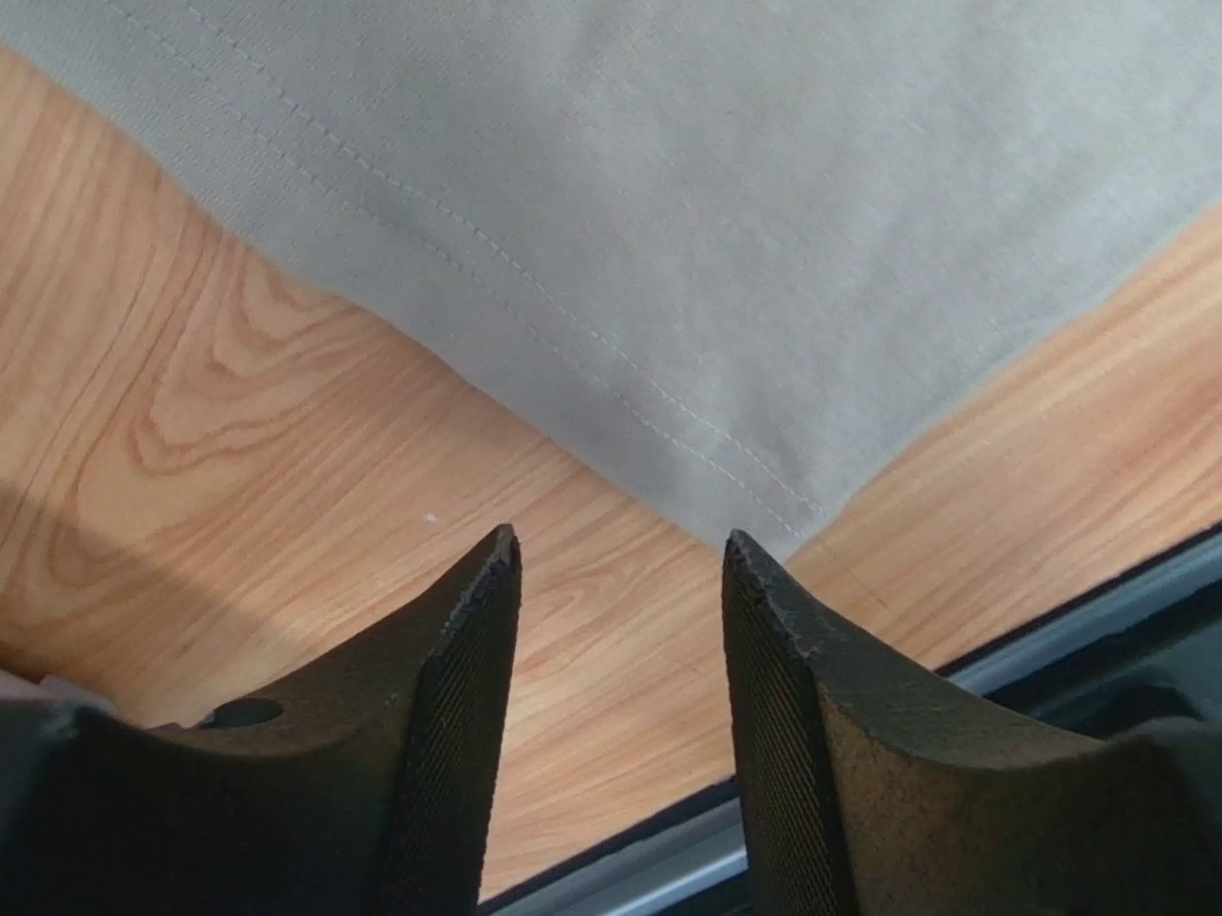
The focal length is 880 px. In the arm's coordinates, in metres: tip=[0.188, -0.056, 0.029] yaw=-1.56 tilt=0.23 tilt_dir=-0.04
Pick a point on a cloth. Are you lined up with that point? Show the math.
Cloth: at (728, 183)
Spot straight below the gripper: (619, 455)
Offset right in the image ~ 0.017 m
Offset up in the image ~ 0.055 m
Image right, in the arm's axes = (cos(yaw), sin(yaw)) = (cos(-1.56), sin(-1.56)) = (0.011, -1.000)
Image up, in the arm's axes = (-sin(yaw), cos(yaw)) = (1.000, 0.011)
Move = offset right * image right + offset up * image up = 0.017 * (0.011, -1.000) + 0.055 * (1.000, 0.011) = (0.055, -0.016) m
Target = tip + move = (0.188, -0.056) + (0.055, -0.016) = (0.243, -0.072) m
Length of the move = sqrt(0.055**2 + (-0.016)**2) = 0.057 m
Lined up (within 0.02 m)? 0.057 >= 0.02, so no
